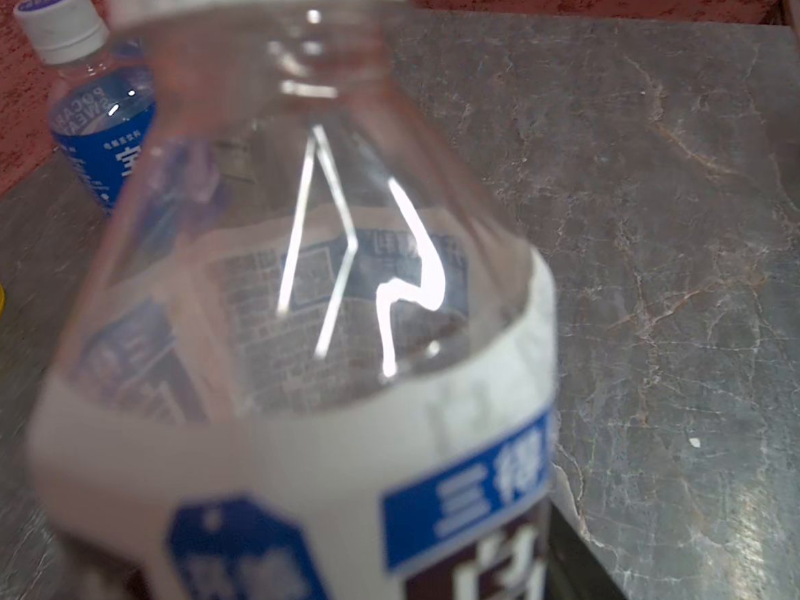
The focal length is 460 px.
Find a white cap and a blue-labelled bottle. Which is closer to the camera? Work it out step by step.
White cap: pixel (58, 18), depth ≈ 19.5 cm
Blue-labelled bottle: pixel (104, 94), depth ≈ 21.6 cm
Comparison: 19.5 < 21.6
Closer: white cap
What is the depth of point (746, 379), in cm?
25.9
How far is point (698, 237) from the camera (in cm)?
32.4
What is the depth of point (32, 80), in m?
0.521
